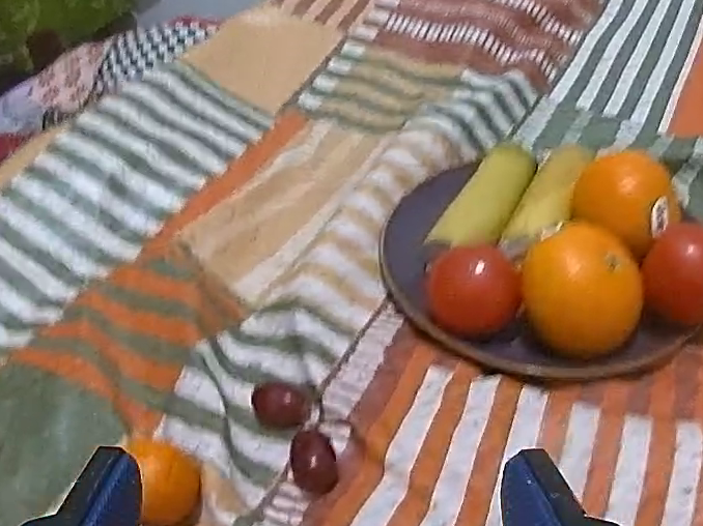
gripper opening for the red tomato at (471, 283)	4.6 cm
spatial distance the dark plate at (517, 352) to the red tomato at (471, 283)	4.0 cm
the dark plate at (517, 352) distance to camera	29.4 cm
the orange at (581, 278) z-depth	27.1 cm
